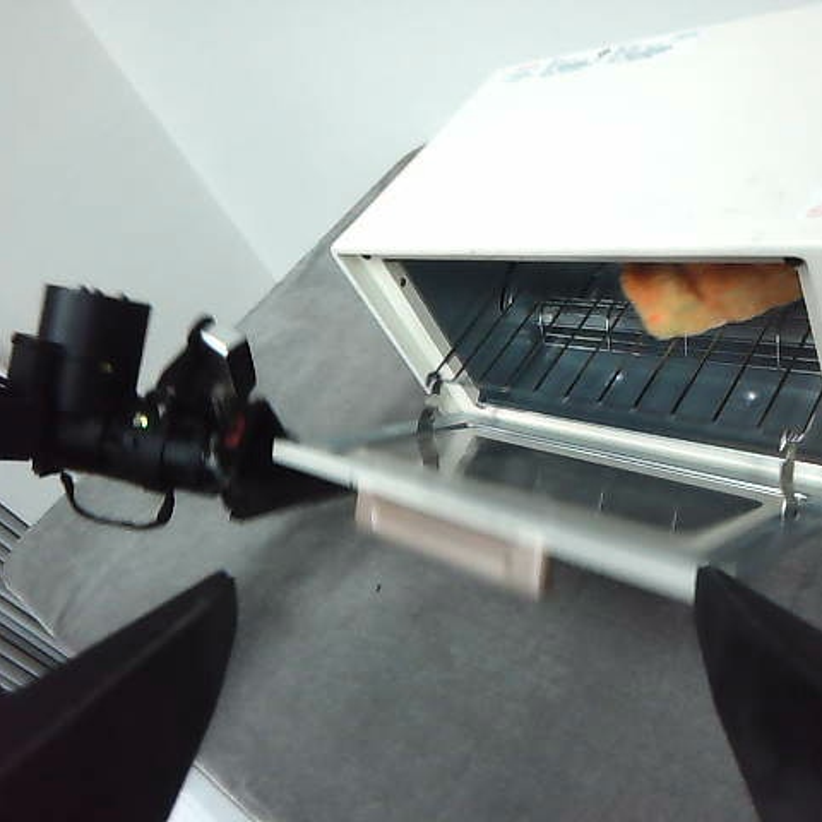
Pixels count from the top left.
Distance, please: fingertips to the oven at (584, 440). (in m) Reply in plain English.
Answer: The gap from the gripper tips to the oven at (584, 440) is around 0.393 m.
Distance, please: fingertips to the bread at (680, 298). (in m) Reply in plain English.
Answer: The gap from the gripper tips to the bread at (680, 298) is around 0.292 m.
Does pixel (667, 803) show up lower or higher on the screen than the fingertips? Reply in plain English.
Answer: Pixel (667, 803) is lower in the picture.
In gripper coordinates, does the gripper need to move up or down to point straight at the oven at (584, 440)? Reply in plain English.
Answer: In the gripper's own frame, pointing straight at the oven at (584, 440) requires the gripper to move down.
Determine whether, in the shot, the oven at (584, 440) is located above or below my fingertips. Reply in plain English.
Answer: In the shot, the oven at (584, 440) is above the fingertips.
